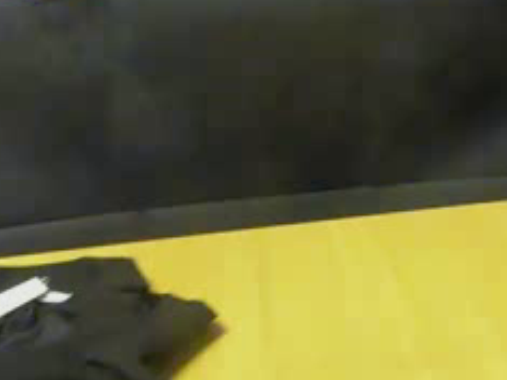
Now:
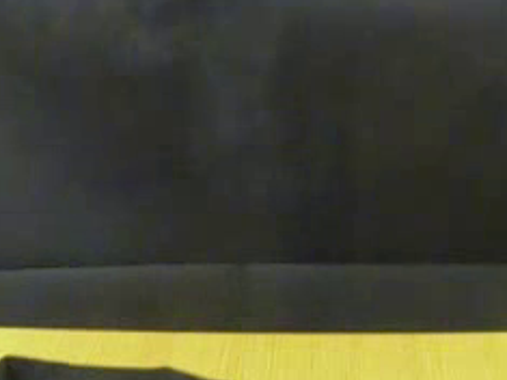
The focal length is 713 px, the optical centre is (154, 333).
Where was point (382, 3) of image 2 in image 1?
[219, 3]
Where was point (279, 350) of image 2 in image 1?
[164, 246]
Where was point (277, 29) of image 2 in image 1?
[147, 27]
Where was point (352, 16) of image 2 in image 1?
[198, 15]
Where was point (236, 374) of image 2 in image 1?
[132, 256]
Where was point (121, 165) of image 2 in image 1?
[43, 142]
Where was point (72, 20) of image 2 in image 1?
out of view
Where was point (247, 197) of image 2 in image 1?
[138, 156]
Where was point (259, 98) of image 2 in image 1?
[138, 82]
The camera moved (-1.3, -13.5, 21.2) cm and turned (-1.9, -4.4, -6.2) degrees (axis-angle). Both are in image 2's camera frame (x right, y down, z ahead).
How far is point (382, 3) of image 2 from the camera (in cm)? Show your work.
Match in image 1: (219, 3)
Lens distortion: too large to triangulate
Depth by eye ~ 53.9 cm
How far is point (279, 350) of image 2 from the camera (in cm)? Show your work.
Match in image 1: (164, 246)
Lens distortion: too large to triangulate
Depth by eye ~ 51.0 cm
